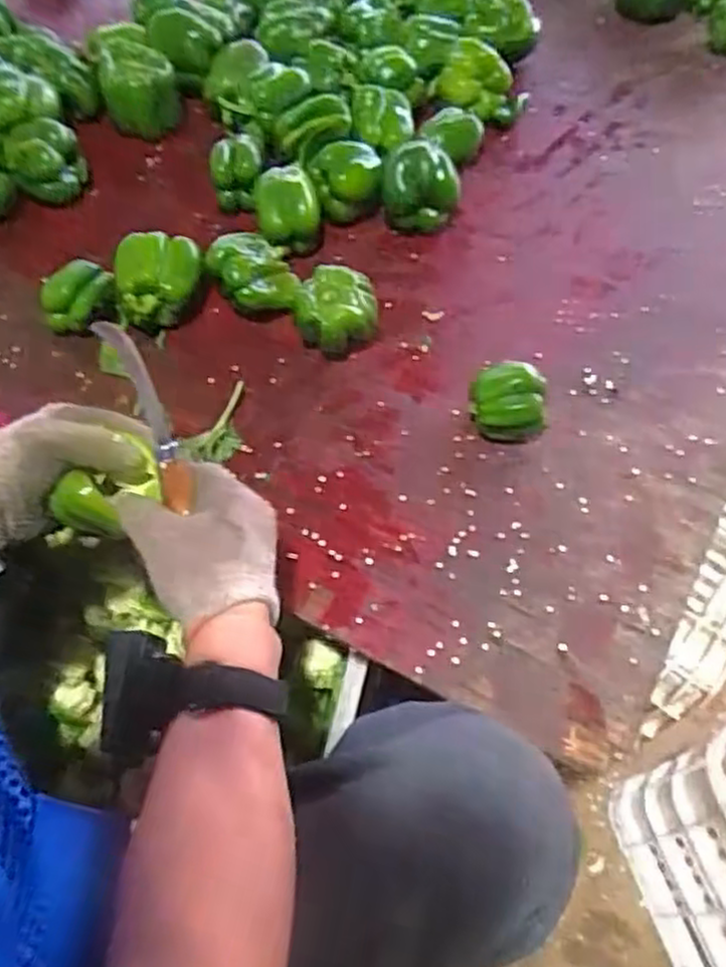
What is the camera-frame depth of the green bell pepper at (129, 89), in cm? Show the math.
Edge pixels: (119, 22), (157, 140)
Real span parallel to the image plane ~ 14.4 cm
Apparent span = sqrt((157 - 119)**2 + (140 - 22)**2) = 124 px
Focal length ~ 750 px
Distance = focal length * real span / apparent span = 750 * 14.4 / 124 = 87.1 cm
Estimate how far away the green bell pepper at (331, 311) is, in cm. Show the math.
Edge pixels: (335, 265), (335, 358)
Real span parallel to the image plane ~ 8.6 cm
Apparent span = 358 - 265 = 93 px
Distance = focal length * real span / apparent span = 750 * 8.6 / 93 = 69.4 cm
